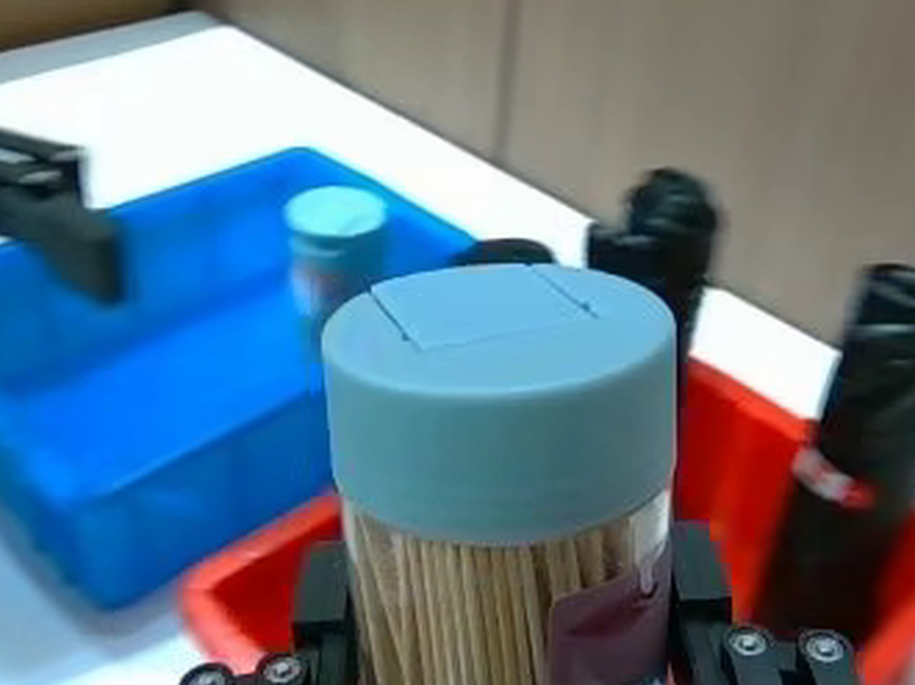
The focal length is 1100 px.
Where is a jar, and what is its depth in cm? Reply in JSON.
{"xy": [503, 417], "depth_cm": 12.1}
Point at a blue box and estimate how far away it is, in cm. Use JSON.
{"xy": [140, 431], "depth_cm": 51.3}
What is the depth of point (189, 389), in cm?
54.1
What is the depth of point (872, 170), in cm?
56.6
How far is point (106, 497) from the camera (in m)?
0.386
